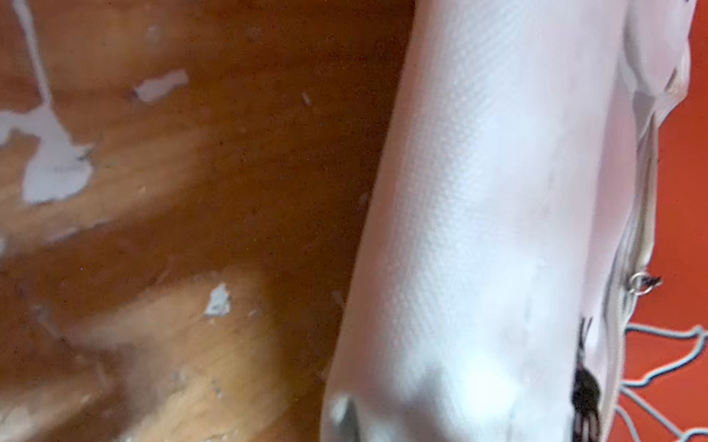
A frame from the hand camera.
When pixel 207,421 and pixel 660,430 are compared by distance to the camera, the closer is pixel 207,421.
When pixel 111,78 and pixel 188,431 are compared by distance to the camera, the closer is pixel 111,78.
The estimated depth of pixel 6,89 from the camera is 72 mm.
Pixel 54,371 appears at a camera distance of 88 mm.
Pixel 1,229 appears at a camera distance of 76 mm.
